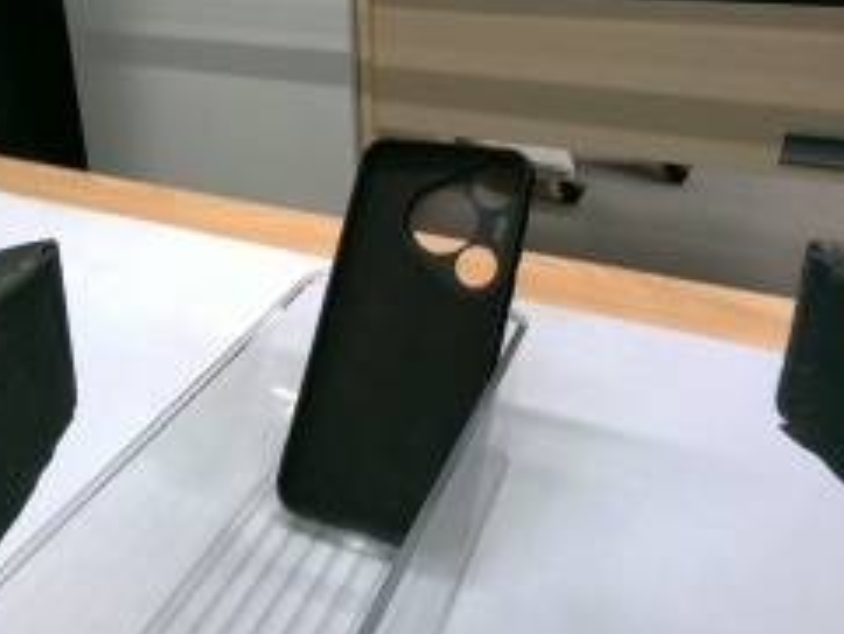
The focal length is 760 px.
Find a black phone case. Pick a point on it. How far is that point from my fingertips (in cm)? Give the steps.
Where the fingertips would meet: at (415, 264), depth ≈ 11.2 cm
Black phone case: at (414, 302), depth ≈ 31.8 cm
Ahead = object depth - fingertip depth = 31.8 - 11.2 = 20.6 cm
Right of the fingertips ≈ 1.6 cm
Down from the fingertips ≈ 2.8 cm
Straight-line distance = sqrt(ahead^2 + right^2 + down^2) = sqrt(20.6^2 + 1.6^2 + 2.8^2) = 20.9 cm
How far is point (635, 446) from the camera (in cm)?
33.5
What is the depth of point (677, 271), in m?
1.684
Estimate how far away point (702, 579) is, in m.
0.273
